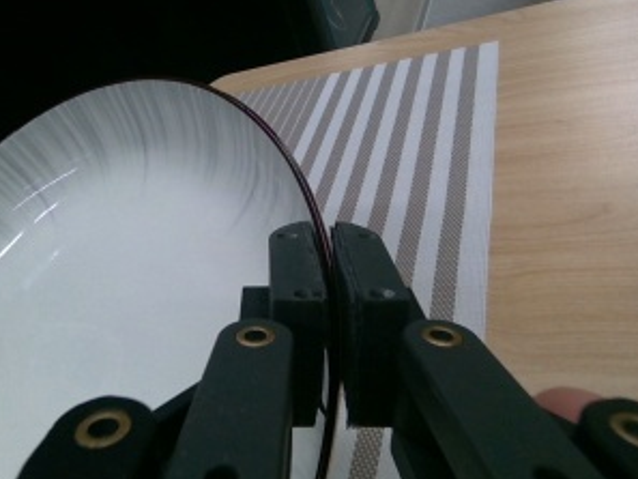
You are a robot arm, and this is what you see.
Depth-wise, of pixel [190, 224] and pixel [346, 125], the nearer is pixel [190, 224].
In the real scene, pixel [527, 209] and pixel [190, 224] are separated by 18.5 cm, point to point.
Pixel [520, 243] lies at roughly 24.7 cm from the camera.
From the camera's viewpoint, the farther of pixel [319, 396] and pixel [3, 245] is pixel [3, 245].
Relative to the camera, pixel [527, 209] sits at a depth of 26.1 cm.
